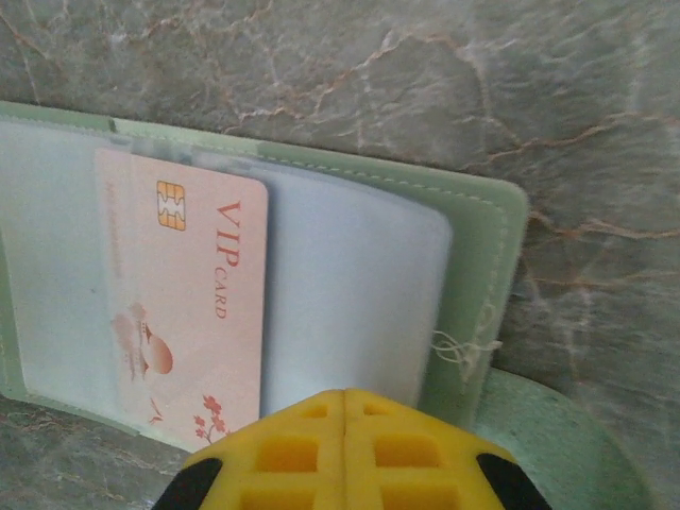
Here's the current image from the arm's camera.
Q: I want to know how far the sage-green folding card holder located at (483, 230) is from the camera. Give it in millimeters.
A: 84 millimeters
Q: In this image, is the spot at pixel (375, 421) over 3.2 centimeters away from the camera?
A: yes
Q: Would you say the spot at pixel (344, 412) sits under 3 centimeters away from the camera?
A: no
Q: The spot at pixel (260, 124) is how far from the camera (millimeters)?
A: 96 millimeters
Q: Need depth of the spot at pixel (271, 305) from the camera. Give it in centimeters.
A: 10.4 centimeters
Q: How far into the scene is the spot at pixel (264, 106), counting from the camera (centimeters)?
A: 9.4 centimeters
